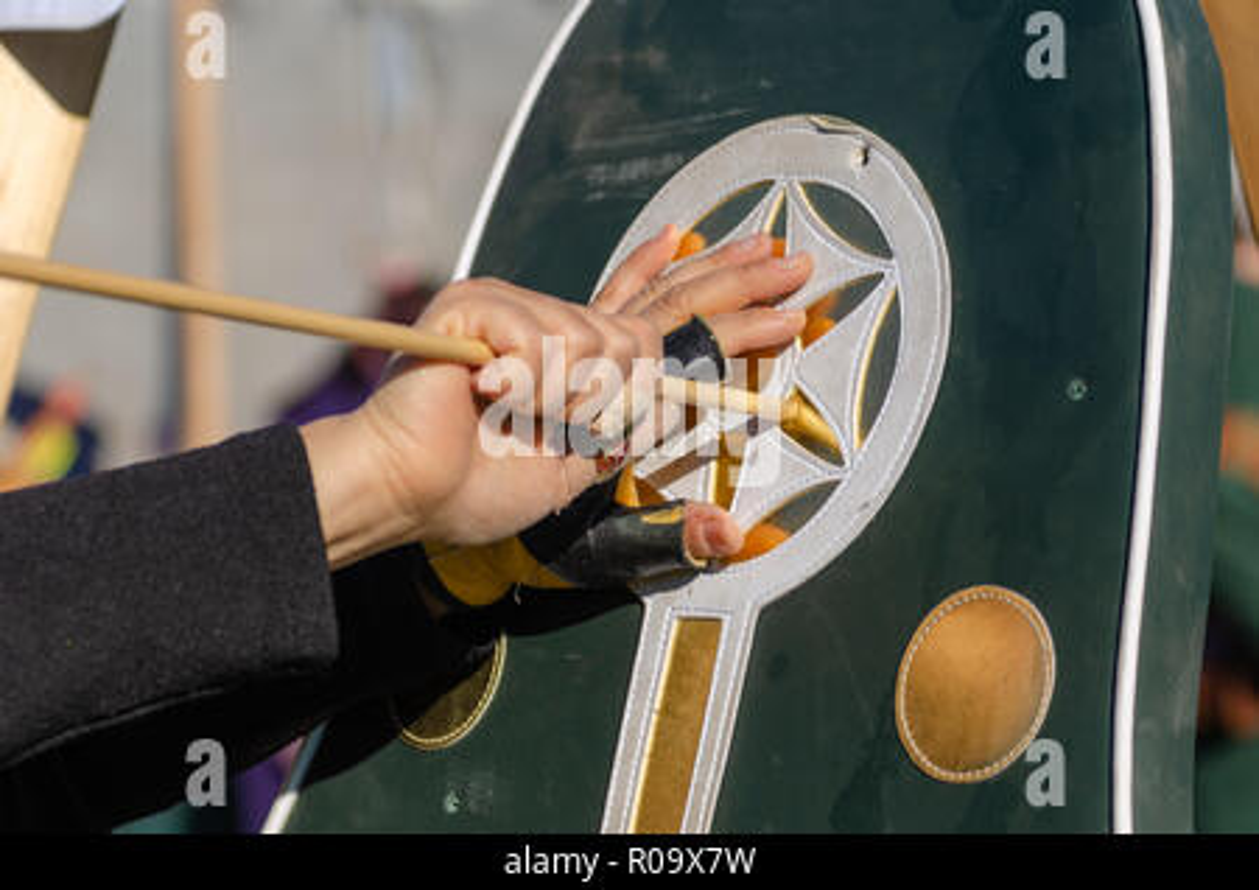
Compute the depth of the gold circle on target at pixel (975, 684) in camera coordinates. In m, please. 1.188 meters
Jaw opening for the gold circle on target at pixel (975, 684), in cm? 8.3 centimeters
